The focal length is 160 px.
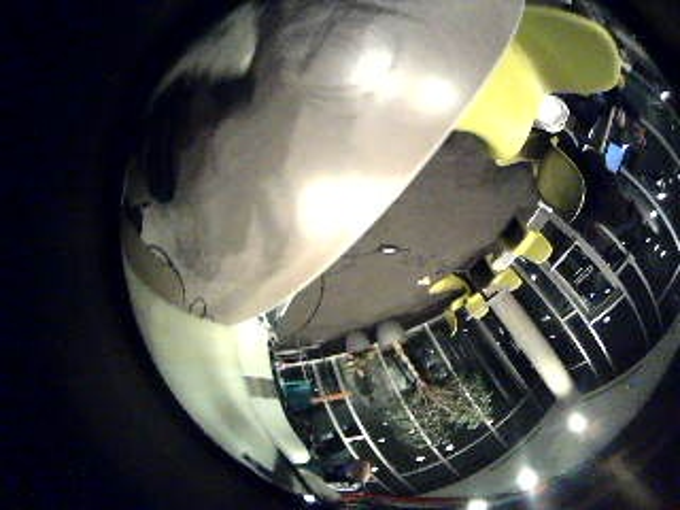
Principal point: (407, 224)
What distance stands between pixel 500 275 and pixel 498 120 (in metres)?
2.83

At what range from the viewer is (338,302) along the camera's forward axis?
5.303 feet

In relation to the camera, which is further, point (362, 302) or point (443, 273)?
point (443, 273)

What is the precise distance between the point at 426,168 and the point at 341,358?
139.90 inches

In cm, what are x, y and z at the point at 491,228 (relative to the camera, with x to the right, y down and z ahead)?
(118.6, 5.3, 209.0)

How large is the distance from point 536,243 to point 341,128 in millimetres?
2909

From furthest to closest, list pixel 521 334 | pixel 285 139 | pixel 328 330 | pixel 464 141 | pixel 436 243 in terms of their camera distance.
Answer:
1. pixel 521 334
2. pixel 328 330
3. pixel 436 243
4. pixel 464 141
5. pixel 285 139

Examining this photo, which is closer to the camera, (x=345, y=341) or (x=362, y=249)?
(x=362, y=249)

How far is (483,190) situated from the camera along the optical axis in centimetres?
144.0

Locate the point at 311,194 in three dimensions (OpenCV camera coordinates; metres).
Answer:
(-0.060, -0.019, 0.089)

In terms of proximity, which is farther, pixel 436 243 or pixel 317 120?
pixel 436 243

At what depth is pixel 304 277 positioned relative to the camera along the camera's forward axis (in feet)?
0.42

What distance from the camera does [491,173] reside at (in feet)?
4.40

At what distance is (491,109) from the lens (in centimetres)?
41.1

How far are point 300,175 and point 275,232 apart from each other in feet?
0.15

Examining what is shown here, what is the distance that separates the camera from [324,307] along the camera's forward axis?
155.3 cm

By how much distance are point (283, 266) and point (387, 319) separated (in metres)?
3.05

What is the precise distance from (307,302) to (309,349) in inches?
82.06

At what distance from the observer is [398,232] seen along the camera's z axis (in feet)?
4.25

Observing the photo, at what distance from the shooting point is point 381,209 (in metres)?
0.12

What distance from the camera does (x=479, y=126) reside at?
46.5cm

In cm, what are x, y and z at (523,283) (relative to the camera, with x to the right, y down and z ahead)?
(416.6, 212.0, 473.0)

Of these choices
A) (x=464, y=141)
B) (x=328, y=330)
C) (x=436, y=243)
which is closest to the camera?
(x=464, y=141)
